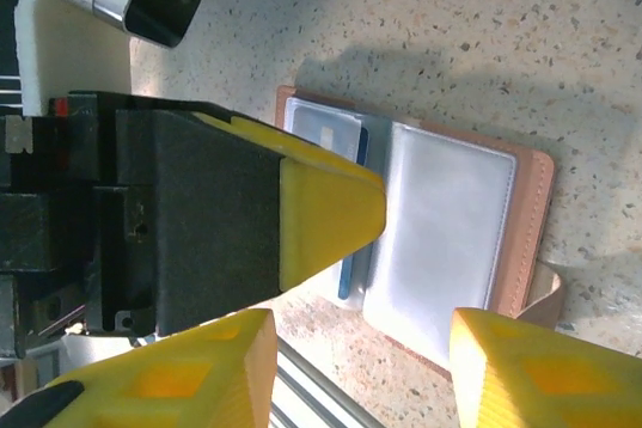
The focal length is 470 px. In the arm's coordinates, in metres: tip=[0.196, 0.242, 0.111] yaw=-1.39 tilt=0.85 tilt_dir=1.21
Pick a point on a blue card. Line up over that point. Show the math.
Blue card: at (362, 146)
Going straight down, the gripper lands at: (561, 241)
Gap right in the picture ~ -0.083 m
Gap up in the picture ~ 0.032 m
Picture right, in the arm's axes = (cos(yaw), sin(yaw)) = (cos(-1.39), sin(-1.39)) = (0.180, -0.984)
Picture up, in the arm's axes = (-sin(yaw), cos(yaw)) = (0.984, 0.180)
Move = gap right * picture right + gap up * picture up = -0.083 * (0.180, -0.984) + 0.032 * (0.984, 0.180) = (0.017, 0.087) m
Target = tip + move = (0.196, 0.242) + (0.017, 0.087) = (0.213, 0.329) m
Length of the move = sqrt(0.017**2 + 0.087**2) = 0.089 m
Lined up already (within 0.02 m)? 0.089 >= 0.02, so no
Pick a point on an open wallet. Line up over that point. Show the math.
Open wallet: at (456, 226)
Going straight down, the gripper lands at: (561, 241)
Gap right in the picture ~ -0.036 m
Gap up in the picture ~ 0.003 m
Picture right, in the arm's axes = (cos(yaw), sin(yaw)) = (cos(-1.39), sin(-1.39)) = (0.180, -0.984)
Picture up, in the arm's axes = (-sin(yaw), cos(yaw)) = (0.984, 0.180)
Move = gap right * picture right + gap up * picture up = -0.036 * (0.180, -0.984) + 0.003 * (0.984, 0.180) = (-0.004, 0.036) m
Target = tip + move = (0.196, 0.242) + (-0.004, 0.036) = (0.192, 0.278) m
Length of the move = sqrt((-0.004)**2 + 0.036**2) = 0.036 m
Lined up already (within 0.02 m)? 0.036 >= 0.02, so no
